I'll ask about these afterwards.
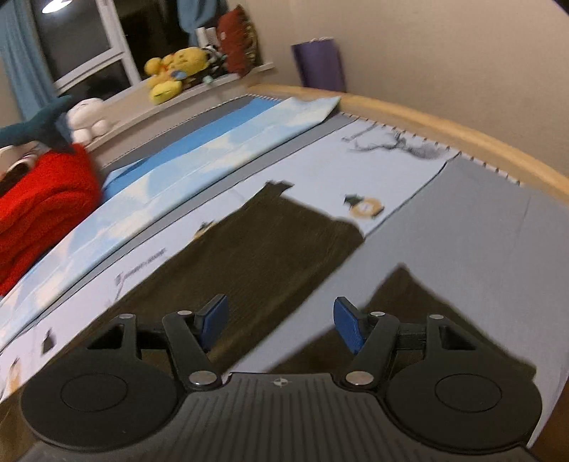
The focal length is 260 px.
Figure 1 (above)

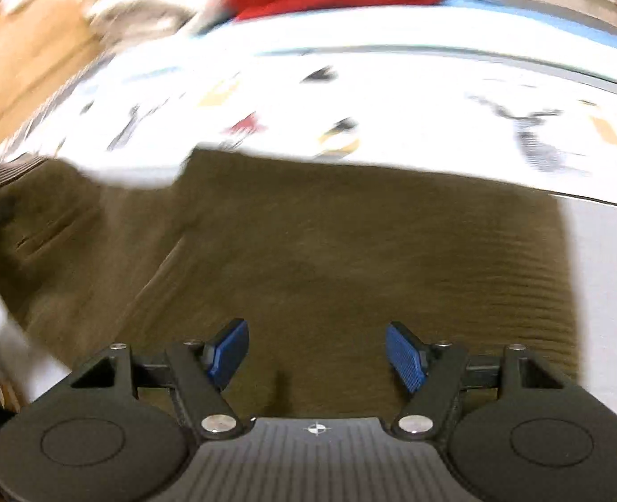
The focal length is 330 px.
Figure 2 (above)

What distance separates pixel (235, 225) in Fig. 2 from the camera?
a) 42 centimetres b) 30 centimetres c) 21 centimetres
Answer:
b) 30 centimetres
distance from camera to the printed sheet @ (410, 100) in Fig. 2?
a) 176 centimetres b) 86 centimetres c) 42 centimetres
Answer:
c) 42 centimetres
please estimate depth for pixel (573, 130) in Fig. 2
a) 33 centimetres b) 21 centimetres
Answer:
a) 33 centimetres
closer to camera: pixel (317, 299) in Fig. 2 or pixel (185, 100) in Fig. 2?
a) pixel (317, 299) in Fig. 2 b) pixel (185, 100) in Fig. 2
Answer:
a) pixel (317, 299) in Fig. 2
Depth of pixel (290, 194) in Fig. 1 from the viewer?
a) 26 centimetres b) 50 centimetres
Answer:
b) 50 centimetres
